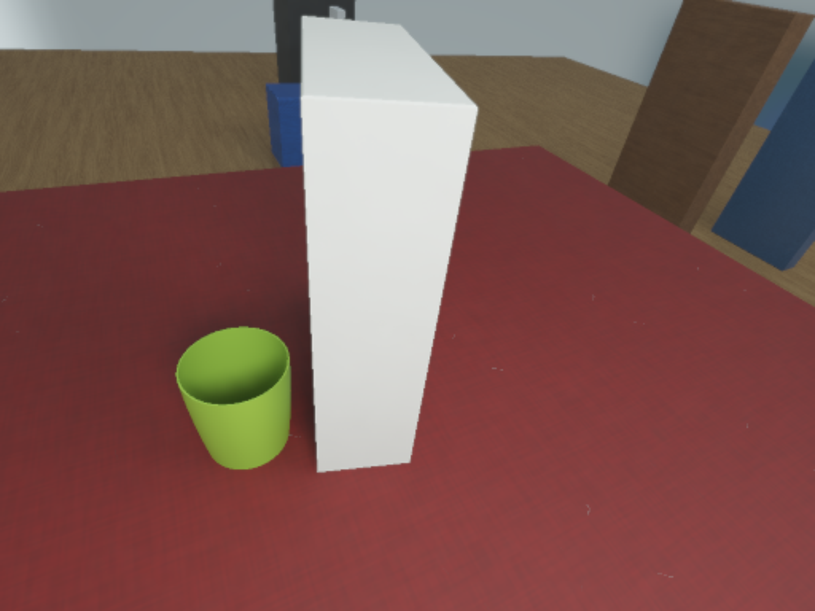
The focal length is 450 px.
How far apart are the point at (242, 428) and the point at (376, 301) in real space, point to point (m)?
0.125
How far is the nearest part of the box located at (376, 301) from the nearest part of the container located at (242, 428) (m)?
0.015
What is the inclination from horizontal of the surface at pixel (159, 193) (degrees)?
0
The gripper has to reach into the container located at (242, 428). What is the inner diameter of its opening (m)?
0.064
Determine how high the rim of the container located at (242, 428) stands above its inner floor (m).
0.073
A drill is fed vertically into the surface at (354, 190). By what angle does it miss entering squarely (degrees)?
90
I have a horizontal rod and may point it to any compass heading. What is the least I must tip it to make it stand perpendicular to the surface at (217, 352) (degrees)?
2
